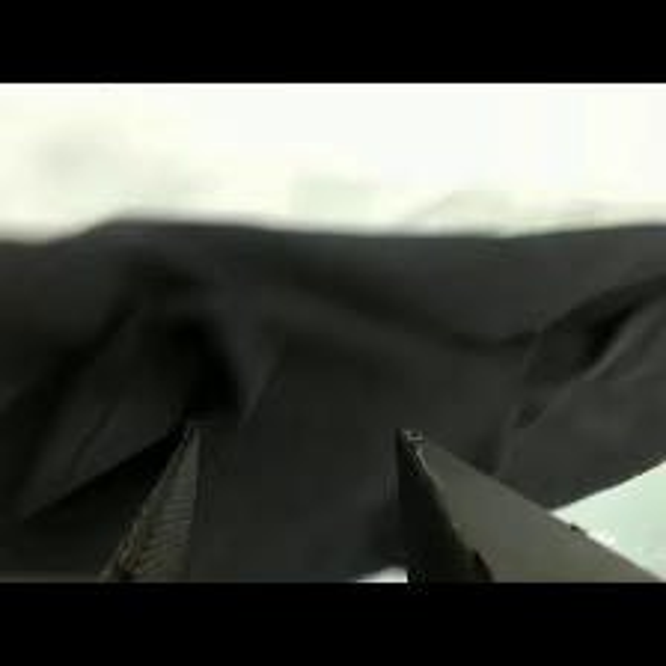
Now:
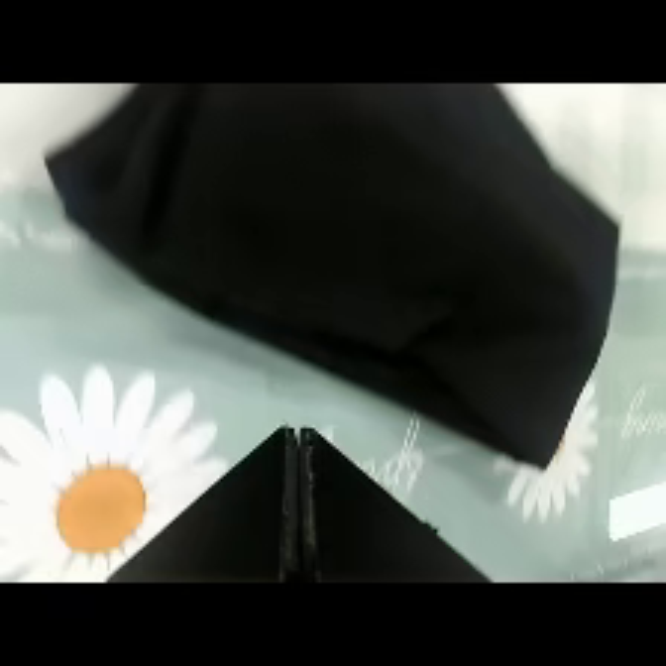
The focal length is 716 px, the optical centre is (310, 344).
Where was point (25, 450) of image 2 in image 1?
out of view
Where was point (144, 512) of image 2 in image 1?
out of view
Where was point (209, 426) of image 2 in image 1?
out of view
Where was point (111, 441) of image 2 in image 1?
out of view
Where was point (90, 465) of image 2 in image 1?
out of view
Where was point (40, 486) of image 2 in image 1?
out of view
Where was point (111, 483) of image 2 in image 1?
out of view
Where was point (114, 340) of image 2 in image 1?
out of view
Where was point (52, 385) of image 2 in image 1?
out of view
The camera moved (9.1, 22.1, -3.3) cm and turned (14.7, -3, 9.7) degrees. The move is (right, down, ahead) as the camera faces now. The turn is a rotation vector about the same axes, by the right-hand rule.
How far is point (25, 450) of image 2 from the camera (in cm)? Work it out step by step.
In image 1: out of view, so can't triangulate
Depth by eye ≈ 27.0 cm
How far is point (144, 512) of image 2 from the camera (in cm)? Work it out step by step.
In image 1: out of view, so can't triangulate
Depth by eye ≈ 30.0 cm
